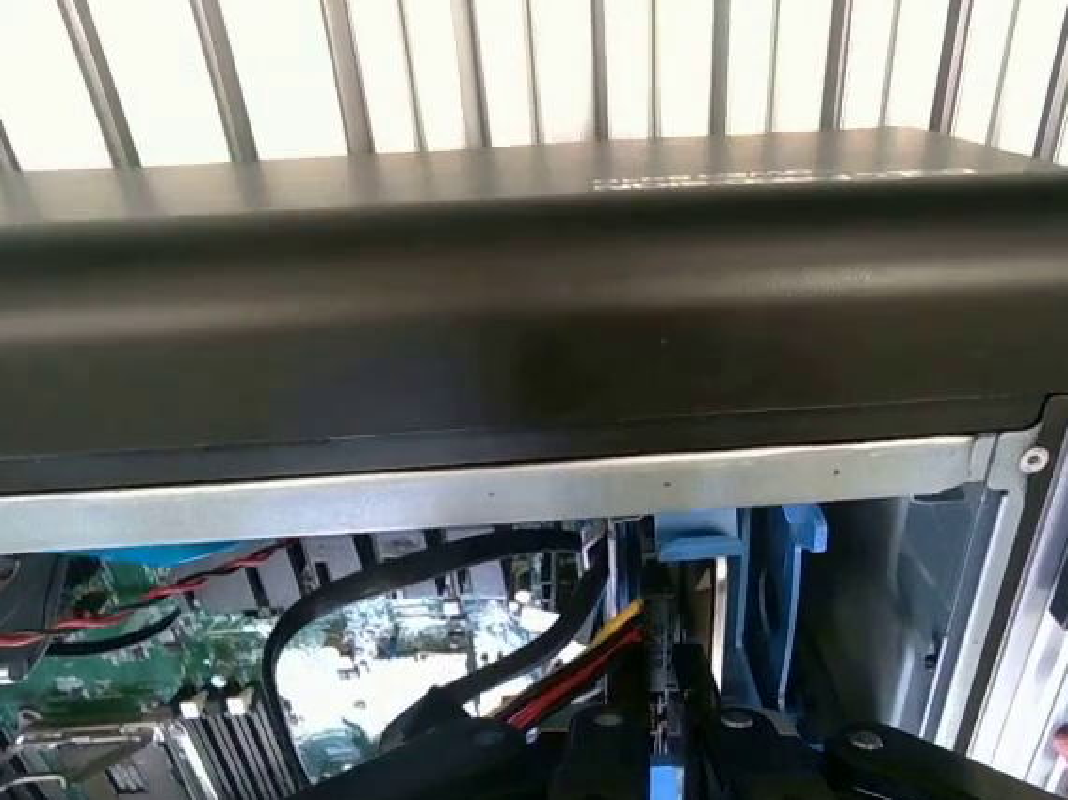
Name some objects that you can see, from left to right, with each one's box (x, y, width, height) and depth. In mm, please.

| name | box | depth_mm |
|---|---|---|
| black cable | [47, 608, 134, 49] | 306 |
| black cable | [262, 529, 318, 254] | 180 |
| blue plastic bracket | [654, 508, 90, 55] | 143 |
| blue plastic bracket | [735, 504, 92, 208] | 191 |

